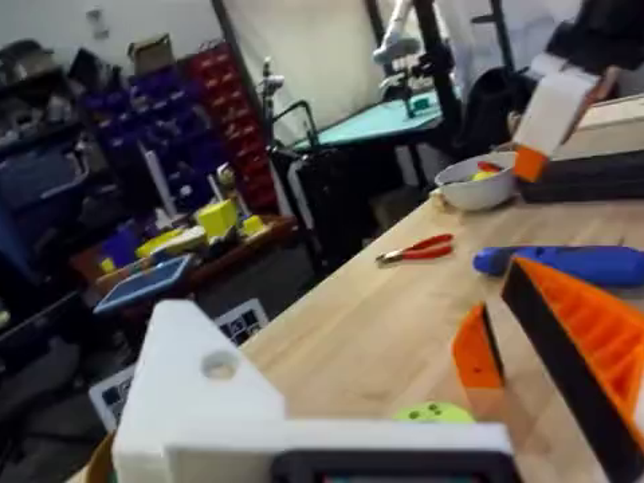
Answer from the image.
Query: What distance separates the small orange wedge located at (475,361) from the camera?
(A) 27 cm
(B) 49 cm
Result: B
Query: What distance separates the surface at (23,32) from the camera?
(A) 159 cm
(B) 334 cm
Result: B
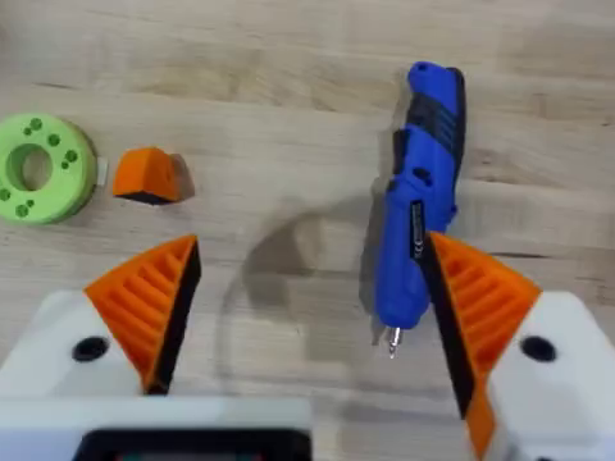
Query: What distance separates the green disc located at (33,167) from the camera?
(A) 38 cm
(B) 69 cm
Result: A
Query: What distance separates the surface at (467,131) from the camera?
(A) 19 cm
(B) 39 cm
(C) 80 cm
(D) 9 cm
Result: B
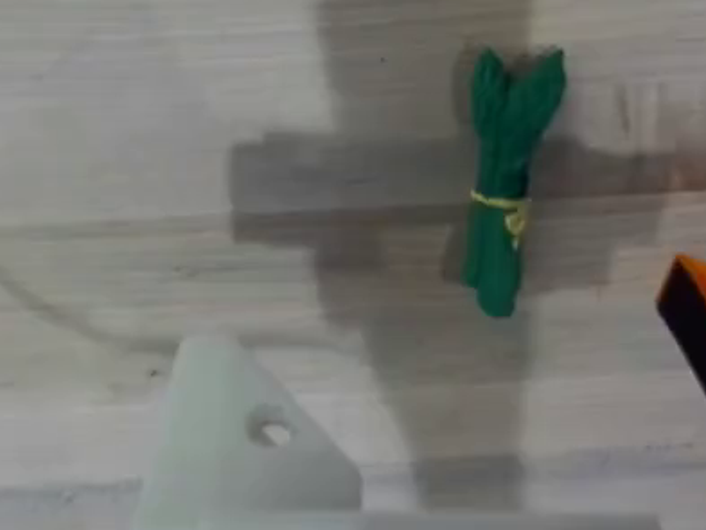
Query: What distance separates the surface at (340,106) from the camera?
(A) 56 cm
(B) 26 cm
(C) 6 cm
(D) 12 cm
Result: B
Query: What distance separates the vegetable located at (507,171) from the camera?
(A) 43 cm
(B) 25 cm
Result: B
